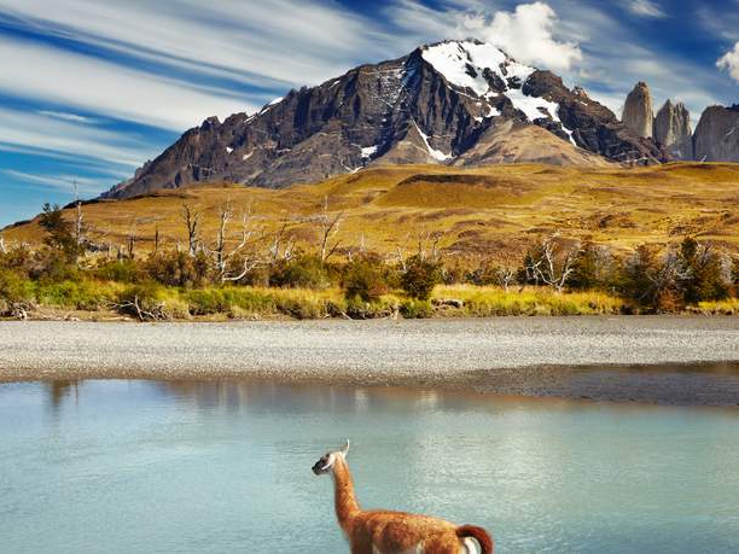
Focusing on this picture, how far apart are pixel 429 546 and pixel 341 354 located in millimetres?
17804

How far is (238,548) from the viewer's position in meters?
8.72

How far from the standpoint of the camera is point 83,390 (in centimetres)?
1840

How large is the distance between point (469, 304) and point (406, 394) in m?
23.1

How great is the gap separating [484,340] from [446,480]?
56.0 feet

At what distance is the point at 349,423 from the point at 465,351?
10.6 meters

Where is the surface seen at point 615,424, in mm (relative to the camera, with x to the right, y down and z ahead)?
(4442, 2664, 15215)

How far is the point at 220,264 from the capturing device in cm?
4075

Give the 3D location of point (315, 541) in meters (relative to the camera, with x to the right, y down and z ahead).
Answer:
(-0.58, 2.85, 9.02)

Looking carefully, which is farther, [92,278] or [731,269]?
[731,269]

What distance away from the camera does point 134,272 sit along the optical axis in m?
39.0

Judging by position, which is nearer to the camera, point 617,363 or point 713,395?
point 713,395

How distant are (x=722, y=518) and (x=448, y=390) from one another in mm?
9305

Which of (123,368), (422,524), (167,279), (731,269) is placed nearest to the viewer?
(422,524)

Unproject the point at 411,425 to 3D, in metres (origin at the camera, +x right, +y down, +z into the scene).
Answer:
(0.74, 2.65, 14.94)

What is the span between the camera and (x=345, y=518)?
6.88 meters

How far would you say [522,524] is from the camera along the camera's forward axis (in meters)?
9.55

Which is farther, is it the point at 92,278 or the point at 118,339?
the point at 92,278

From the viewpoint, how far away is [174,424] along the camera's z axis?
14.8 meters

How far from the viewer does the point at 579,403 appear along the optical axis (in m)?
17.2

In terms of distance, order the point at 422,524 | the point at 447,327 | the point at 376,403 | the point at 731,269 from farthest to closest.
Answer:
the point at 731,269, the point at 447,327, the point at 376,403, the point at 422,524

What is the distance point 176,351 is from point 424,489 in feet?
46.4

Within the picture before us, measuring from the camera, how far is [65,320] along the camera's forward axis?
32537 mm
